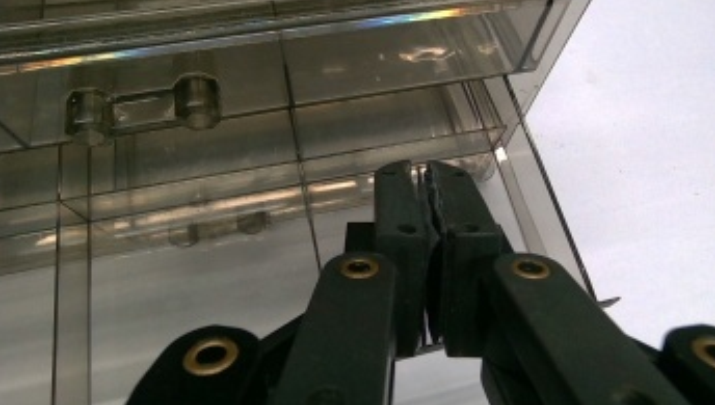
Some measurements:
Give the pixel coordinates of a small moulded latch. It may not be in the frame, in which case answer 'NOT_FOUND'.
(140, 109)
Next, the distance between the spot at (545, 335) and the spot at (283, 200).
about 14.9 centimetres
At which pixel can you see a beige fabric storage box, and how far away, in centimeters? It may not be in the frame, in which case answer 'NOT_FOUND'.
NOT_FOUND
